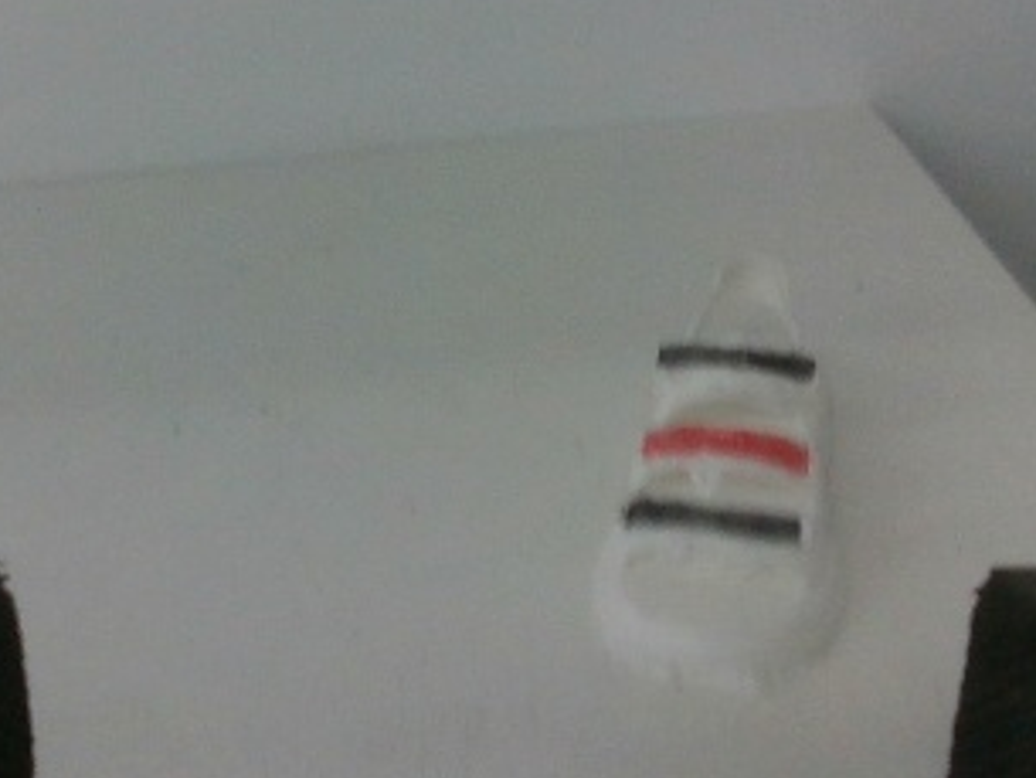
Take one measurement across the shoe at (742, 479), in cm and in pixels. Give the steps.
True size ≈ 4.7 cm
Endpoints: (638, 453), (830, 501)
Size in the image = √((830 − 638)² + (501 − 453)²) = 198 px
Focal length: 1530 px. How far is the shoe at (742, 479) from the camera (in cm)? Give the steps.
Depth = focal length × true size / size in the image = 1530 × 4.7 / 198 = 36.3 cm
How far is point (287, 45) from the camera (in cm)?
62.6
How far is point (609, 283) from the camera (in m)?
0.524
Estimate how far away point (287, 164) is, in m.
0.640
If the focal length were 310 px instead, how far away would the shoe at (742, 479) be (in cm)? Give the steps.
Depth = focal length × true size / size in the image = 310 × 4.7 / 198 = 7.4 cm
